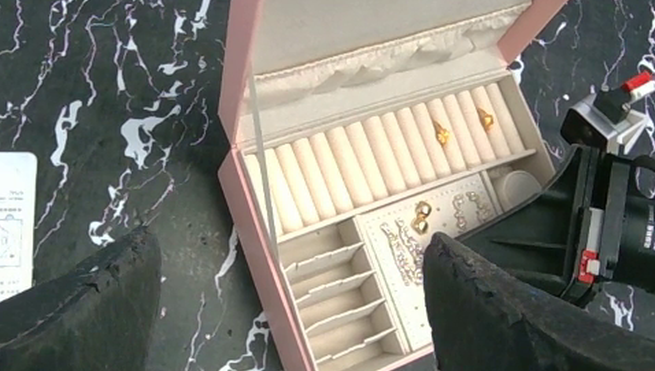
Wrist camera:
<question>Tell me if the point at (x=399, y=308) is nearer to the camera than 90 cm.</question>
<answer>yes</answer>
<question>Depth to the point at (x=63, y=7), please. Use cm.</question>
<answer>44.7 cm</answer>
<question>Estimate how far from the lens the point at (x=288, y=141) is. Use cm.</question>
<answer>40.5 cm</answer>
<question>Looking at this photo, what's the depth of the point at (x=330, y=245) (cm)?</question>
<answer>41.5 cm</answer>
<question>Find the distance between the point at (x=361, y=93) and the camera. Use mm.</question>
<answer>419 mm</answer>
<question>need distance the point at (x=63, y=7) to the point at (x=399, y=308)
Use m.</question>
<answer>0.339 m</answer>
